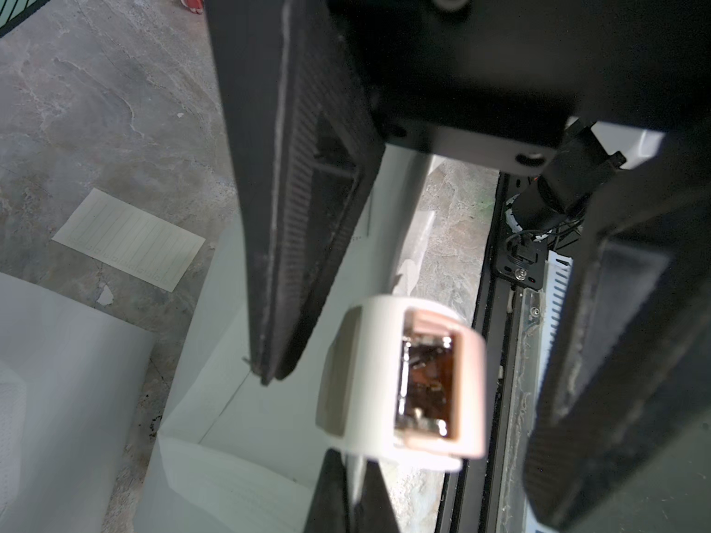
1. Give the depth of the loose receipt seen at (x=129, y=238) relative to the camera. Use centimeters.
34.7 centimeters
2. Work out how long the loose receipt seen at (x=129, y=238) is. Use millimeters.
140 millimeters
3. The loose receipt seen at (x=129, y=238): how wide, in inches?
2.7 inches
